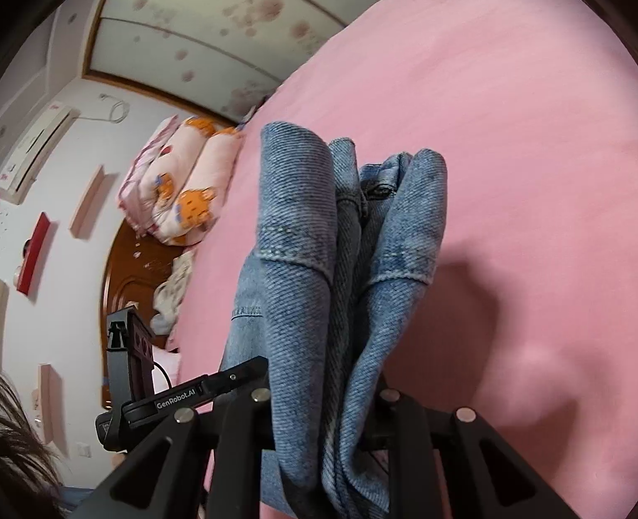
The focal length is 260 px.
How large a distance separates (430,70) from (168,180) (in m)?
1.103

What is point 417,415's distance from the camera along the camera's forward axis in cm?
6.5

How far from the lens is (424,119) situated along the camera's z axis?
289mm

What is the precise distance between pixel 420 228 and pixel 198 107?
95.59 inches

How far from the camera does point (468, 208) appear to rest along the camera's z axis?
8.27 inches

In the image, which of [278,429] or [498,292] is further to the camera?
[498,292]

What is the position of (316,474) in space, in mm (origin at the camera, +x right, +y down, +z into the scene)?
(-1, 70, 62)

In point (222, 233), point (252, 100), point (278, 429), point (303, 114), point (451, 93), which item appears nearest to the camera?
point (278, 429)

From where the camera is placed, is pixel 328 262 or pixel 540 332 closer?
pixel 328 262

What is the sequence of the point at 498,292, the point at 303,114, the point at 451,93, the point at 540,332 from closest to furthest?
1. the point at 540,332
2. the point at 498,292
3. the point at 451,93
4. the point at 303,114

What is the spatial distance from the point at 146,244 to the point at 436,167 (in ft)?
5.157

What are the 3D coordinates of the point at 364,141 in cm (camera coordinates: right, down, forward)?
(7.2, -19.3, 38.0)

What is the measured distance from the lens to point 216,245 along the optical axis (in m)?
0.919

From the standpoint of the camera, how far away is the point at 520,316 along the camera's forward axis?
147 millimetres

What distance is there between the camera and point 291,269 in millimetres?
68

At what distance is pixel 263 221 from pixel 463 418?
0.087m

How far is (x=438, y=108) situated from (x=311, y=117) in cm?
42.0

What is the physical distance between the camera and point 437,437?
6.0cm

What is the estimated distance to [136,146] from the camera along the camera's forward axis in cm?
140.9

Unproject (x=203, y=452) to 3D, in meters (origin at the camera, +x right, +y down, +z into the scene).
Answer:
(-0.037, 0.059, 0.057)

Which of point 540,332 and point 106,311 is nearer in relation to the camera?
point 540,332

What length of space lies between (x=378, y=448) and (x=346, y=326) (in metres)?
0.044

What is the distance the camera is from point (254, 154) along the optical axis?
0.941 meters
